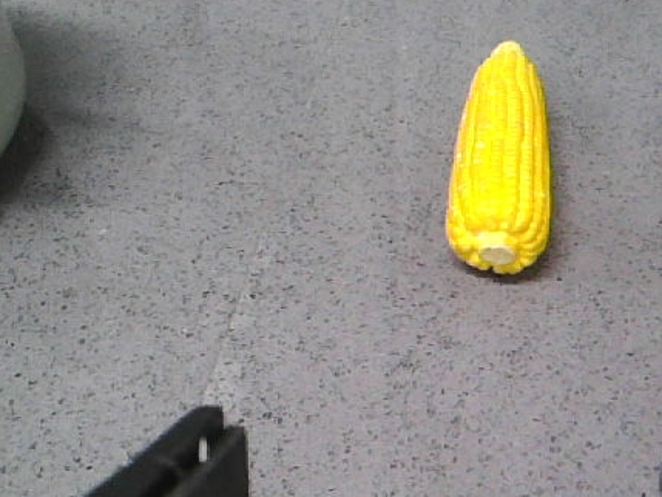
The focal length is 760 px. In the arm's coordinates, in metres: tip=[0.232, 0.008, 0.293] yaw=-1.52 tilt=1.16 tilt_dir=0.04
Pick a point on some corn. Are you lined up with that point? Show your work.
Corn: pixel (500, 161)
Spot straight below the gripper: below the picture
Gap right in the picture ≈ 0.030 m
Gap up in the picture ≈ 0.238 m
Picture right, in the arm's axes = (cos(yaw), sin(yaw)) = (cos(-1.52), sin(-1.52)) = (0.051, -0.999)
Picture up, in the arm's axes = (-sin(yaw), cos(yaw)) = (0.999, 0.051)
Move = gap right × picture right + gap up × picture up = 0.030 × (0.051, -0.999) + 0.238 × (0.999, 0.051) = (0.239, -0.018) m
Goal = tip + move = (0.232, 0.008) + (0.239, -0.018) = (0.471, -0.010) m
Distance to move = √(0.239² + (-0.018)²) = 0.240 m
Lined up (within 0.02 m)? 0.240 ≥ 0.02, so no
